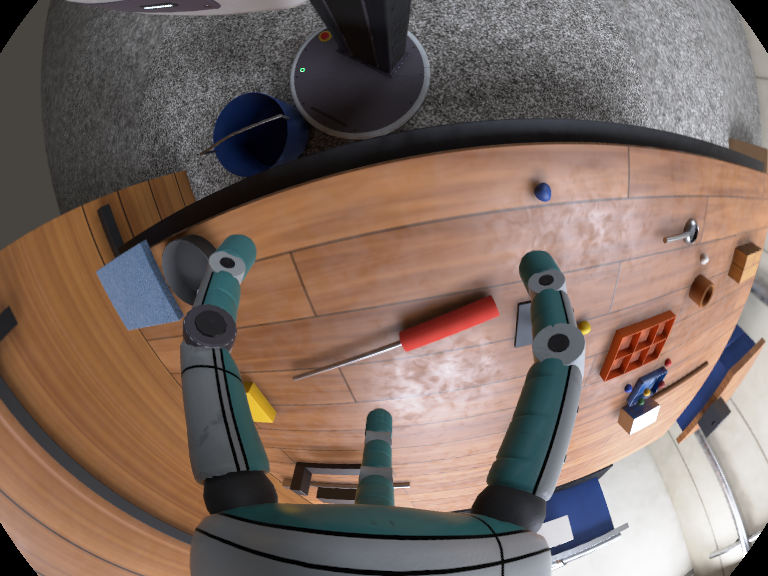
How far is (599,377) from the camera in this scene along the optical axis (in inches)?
20.55

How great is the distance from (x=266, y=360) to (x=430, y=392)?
13.65 inches

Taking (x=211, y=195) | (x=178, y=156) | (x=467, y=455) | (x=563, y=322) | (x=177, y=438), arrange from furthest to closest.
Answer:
(x=178, y=156) → (x=177, y=438) → (x=467, y=455) → (x=211, y=195) → (x=563, y=322)

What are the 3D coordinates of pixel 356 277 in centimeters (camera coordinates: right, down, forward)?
(-4.1, -1.6, 40.5)

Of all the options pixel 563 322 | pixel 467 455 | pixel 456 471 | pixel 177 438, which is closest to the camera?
pixel 563 322

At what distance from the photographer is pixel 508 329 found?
44.5 centimetres

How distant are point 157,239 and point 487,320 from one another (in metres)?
0.677

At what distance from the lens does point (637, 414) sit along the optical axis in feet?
1.767

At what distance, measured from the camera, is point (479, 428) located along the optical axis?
61.1 centimetres

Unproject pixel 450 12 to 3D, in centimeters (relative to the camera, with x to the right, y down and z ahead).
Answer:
(29.7, -122.9, 73.4)

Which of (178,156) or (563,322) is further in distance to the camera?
(178,156)

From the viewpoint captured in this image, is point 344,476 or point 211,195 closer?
point 211,195

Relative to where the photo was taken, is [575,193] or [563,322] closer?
[563,322]

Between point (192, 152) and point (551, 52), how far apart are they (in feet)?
6.247

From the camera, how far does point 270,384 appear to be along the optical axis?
547mm

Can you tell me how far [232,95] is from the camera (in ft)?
3.093

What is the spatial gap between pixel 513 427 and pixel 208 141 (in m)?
1.584

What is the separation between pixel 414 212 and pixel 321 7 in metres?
0.565

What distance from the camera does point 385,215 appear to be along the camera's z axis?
35.6cm

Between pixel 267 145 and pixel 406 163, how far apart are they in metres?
1.086

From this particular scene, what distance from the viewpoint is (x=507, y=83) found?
0.895 m

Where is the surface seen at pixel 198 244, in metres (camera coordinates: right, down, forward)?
(-0.292, -0.068, 0.354)

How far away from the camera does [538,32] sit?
0.722 m
